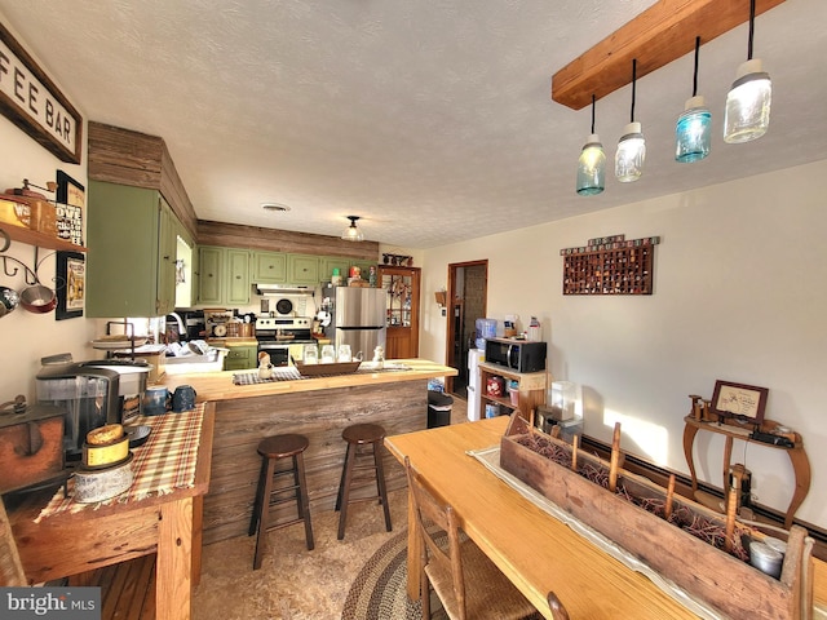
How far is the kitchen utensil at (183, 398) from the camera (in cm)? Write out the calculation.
Opposite edges: (183, 385), (183, 412)
Physical size ≈ 14.1 cm
Size in pixels = 412 - 385 = 27 px
Focal length ≈ 330 px
Distance from the camera = focal length * physical size / size in pixels = 330 * 14.1 / 27 = 172.3 cm
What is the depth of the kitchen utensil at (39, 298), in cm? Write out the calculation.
Opposite edges: (19, 298), (56, 298)
Physical size ≈ 14.2 cm
Size in pixels = 56 - 19 = 37 px
Distance from the camera = focal length * physical size / size in pixels = 330 * 14.2 / 37 = 126.6 cm
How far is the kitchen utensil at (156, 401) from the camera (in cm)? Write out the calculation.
Opposite edges: (156, 386), (156, 415)
Physical size ≈ 14.9 cm
Size in pixels = 415 - 386 = 29 px
Distance from the camera = focal length * physical size / size in pixels = 330 * 14.9 / 29 = 169.6 cm
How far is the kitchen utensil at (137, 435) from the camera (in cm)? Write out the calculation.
Opposite edges: (126, 431), (151, 431)
Physical size ≈ 10.5 cm
Size in pixels = 151 - 126 = 25 px
Distance from the camera = focal length * physical size / size in pixels = 330 * 10.5 / 25 = 138.6 cm
